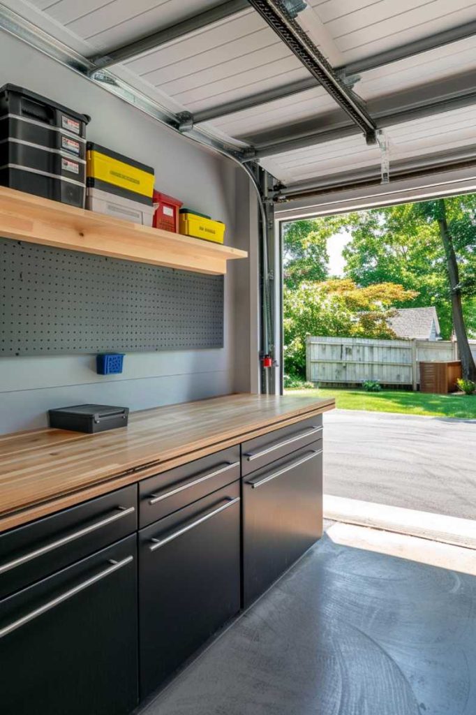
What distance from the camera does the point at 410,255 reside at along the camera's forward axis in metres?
2.92

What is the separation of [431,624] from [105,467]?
1.65 m

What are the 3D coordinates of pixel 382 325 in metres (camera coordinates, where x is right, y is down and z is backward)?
(0.94, -0.21, -3.04)

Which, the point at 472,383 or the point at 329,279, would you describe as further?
the point at 329,279

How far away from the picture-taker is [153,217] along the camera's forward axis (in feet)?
7.28

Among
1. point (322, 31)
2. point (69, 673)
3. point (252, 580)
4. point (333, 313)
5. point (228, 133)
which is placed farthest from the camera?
point (333, 313)

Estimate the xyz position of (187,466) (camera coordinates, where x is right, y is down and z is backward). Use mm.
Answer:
(-182, 391, -1677)

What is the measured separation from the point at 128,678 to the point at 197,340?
5.89ft

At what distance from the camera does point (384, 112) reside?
2270mm

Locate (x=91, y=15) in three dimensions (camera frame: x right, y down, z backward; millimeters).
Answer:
(-519, -1206, -1644)

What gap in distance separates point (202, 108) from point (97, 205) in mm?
921

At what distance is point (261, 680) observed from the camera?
67.0 inches

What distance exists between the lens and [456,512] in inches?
119

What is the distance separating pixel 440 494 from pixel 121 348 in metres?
2.30

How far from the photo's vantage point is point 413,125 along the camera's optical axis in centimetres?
237

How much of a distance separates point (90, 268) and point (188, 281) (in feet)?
2.43

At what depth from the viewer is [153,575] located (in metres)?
1.53

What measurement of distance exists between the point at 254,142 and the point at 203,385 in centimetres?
148

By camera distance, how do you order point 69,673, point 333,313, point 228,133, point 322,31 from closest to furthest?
point 69,673
point 322,31
point 228,133
point 333,313

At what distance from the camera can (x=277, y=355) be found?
10.8 feet

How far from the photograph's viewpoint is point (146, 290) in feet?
8.05

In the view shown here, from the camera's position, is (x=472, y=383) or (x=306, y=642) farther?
(x=472, y=383)

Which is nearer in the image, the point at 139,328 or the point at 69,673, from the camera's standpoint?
the point at 69,673
